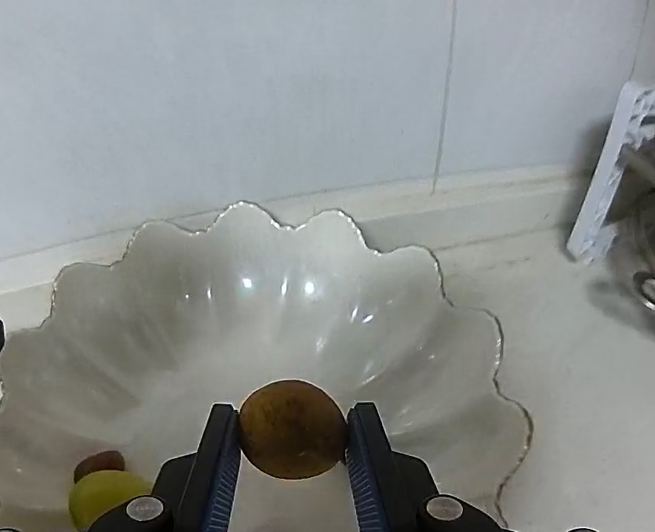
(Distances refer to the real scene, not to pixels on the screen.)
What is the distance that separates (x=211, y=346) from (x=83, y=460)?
113 mm

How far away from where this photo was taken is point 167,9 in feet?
0.742

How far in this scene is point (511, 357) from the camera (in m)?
0.317

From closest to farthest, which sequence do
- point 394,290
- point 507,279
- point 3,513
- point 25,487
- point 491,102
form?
point 3,513
point 25,487
point 394,290
point 491,102
point 507,279

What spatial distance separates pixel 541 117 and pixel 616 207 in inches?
3.66

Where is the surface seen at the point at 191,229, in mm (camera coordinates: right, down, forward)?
(-95, -26, 330)

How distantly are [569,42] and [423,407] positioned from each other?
281 mm

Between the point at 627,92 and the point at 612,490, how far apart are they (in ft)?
0.838

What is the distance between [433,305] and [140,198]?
0.657ft

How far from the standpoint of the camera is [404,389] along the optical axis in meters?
0.271

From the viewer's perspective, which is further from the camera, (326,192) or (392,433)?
(326,192)

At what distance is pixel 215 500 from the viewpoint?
8.2 cm

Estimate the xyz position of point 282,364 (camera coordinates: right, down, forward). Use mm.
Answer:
(-29, 63, 304)

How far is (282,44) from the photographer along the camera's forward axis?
0.260 m

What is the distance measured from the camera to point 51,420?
24.0cm

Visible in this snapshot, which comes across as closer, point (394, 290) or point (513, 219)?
point (394, 290)

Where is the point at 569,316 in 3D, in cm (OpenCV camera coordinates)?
(18.9, 3.8, 34.3)

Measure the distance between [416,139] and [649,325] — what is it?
0.802 feet

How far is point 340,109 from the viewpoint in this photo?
0.302 metres

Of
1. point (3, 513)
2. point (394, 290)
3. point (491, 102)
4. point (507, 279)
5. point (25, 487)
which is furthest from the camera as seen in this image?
point (507, 279)

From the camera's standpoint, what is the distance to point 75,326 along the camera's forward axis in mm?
270

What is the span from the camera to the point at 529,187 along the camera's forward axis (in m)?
0.382

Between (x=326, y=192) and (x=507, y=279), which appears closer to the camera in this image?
(x=326, y=192)
